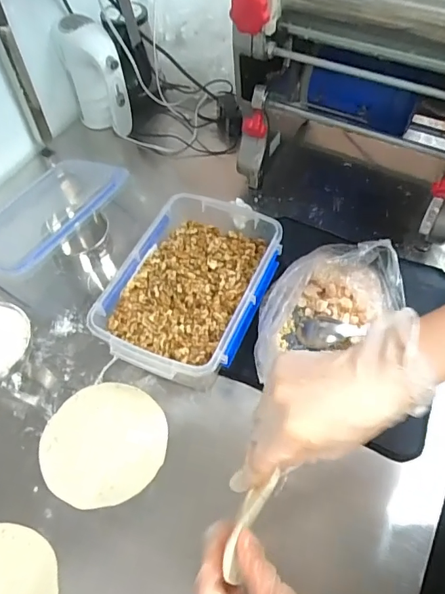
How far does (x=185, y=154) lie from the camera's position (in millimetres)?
853

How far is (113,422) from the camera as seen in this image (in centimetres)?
56.3

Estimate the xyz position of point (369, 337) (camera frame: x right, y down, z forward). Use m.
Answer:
(0.109, 0.030, 0.339)

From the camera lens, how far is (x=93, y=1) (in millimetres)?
744

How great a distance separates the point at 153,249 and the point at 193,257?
58 mm

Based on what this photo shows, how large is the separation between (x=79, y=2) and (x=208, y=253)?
1.595 ft

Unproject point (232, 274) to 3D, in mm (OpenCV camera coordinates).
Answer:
(14, -31, 621)

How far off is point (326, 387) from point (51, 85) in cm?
91.7

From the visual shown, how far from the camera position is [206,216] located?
0.676m

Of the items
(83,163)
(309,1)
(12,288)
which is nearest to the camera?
(309,1)

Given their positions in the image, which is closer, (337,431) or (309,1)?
(337,431)

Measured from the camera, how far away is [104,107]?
2.744 feet

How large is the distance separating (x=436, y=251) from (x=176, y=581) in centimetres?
78.1

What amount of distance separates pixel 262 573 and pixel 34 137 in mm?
780

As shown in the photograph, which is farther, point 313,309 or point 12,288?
point 12,288

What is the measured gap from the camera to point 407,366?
1.012ft

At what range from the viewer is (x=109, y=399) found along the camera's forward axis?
575 millimetres

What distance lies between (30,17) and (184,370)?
0.708 m

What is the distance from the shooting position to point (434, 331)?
32.8 centimetres

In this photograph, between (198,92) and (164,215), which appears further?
(198,92)

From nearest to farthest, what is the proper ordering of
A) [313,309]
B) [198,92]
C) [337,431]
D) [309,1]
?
[337,431], [309,1], [313,309], [198,92]

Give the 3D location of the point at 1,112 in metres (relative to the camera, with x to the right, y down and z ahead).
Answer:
(-0.366, -0.305, 0.761)

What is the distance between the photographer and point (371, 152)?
86.3 cm
